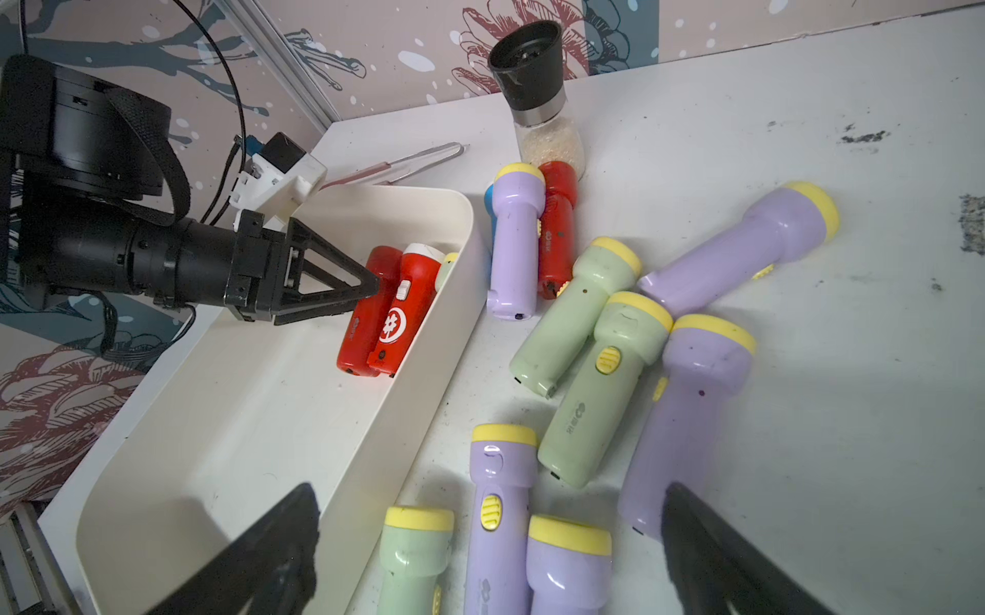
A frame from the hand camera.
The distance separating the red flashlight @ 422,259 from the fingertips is 25.4 cm.
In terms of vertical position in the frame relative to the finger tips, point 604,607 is further down.
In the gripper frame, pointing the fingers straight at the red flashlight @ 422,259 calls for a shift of 6.6 cm left and 2.2 cm down.
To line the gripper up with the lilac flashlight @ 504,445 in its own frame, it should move 0.8 cm right and 8.1 cm down.
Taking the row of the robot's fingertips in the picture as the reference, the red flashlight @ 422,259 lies above it.
